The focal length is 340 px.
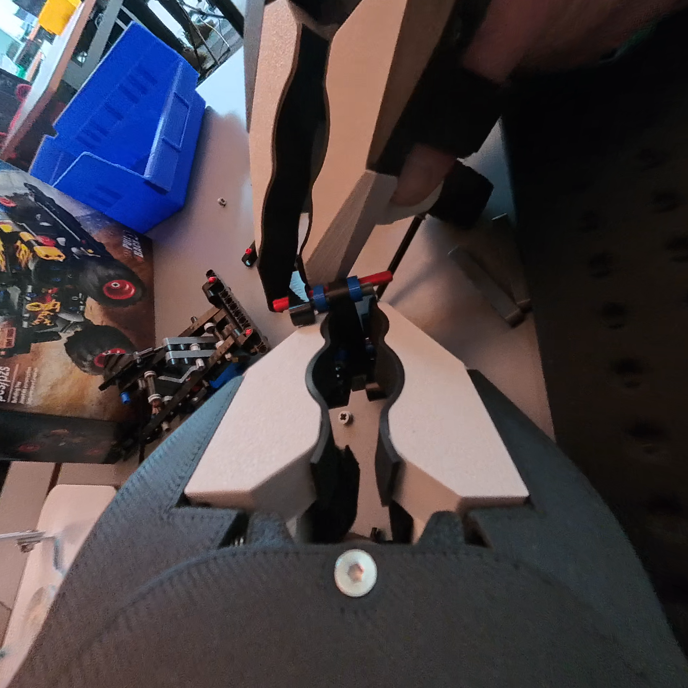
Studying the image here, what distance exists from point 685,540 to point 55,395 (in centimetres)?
35.6

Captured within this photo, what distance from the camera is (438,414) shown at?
0.08m

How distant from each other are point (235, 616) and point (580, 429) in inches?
4.84

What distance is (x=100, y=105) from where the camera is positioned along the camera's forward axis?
494mm

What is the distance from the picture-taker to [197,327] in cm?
25.3

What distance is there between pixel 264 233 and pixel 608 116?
15.5 centimetres

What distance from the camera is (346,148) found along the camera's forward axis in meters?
0.10

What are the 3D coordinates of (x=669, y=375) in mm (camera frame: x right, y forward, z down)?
(107, 106, 10)

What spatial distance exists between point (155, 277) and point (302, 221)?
236 mm

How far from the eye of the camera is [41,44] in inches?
135.26

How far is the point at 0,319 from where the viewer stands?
10.29 inches

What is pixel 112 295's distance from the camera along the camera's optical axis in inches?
13.74

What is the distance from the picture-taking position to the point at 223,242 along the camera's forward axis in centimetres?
34.1

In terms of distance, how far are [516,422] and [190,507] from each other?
70 millimetres

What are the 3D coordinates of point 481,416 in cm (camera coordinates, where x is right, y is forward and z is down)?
(3.3, 7.8, 1.7)

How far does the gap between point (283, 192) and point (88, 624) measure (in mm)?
121

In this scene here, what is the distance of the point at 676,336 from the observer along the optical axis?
4.24 inches

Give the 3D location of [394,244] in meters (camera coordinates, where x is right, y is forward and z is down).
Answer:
(0.033, 0.215, -0.065)
